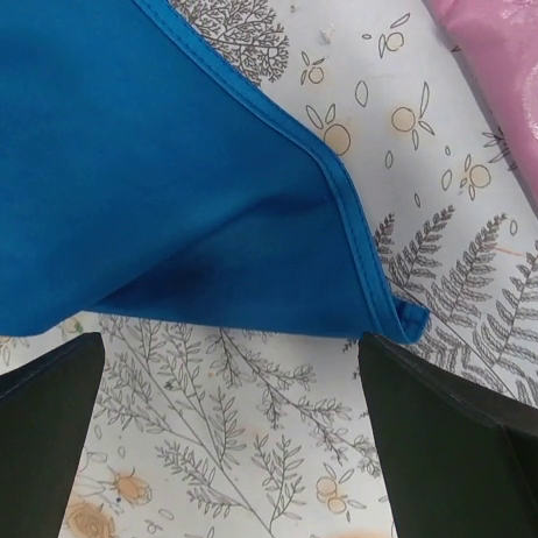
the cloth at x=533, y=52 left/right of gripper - Right.
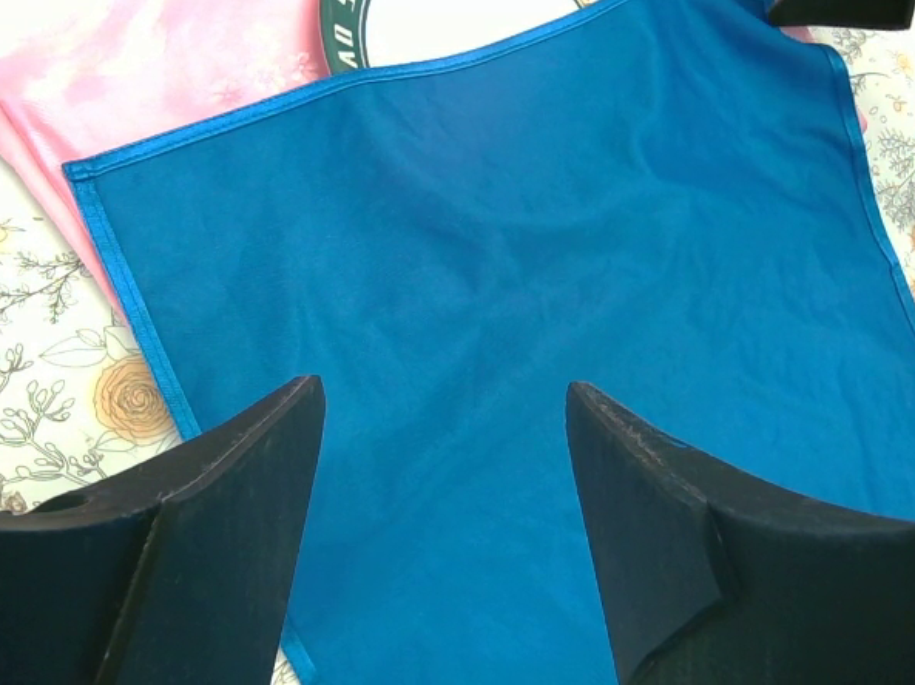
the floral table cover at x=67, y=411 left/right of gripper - Left.
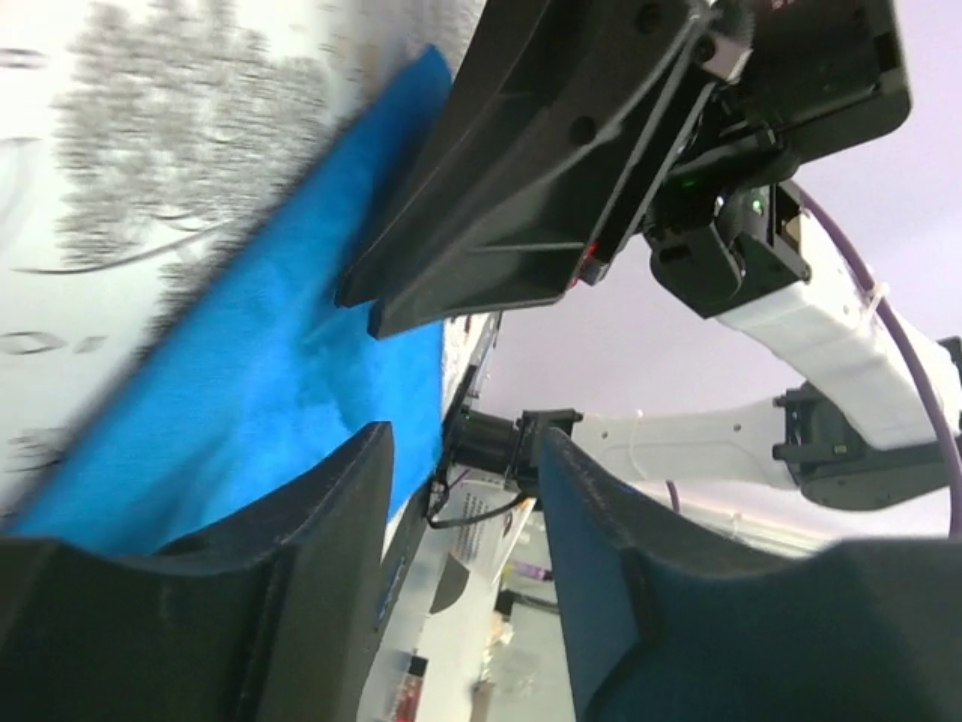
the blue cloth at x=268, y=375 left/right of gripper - Left.
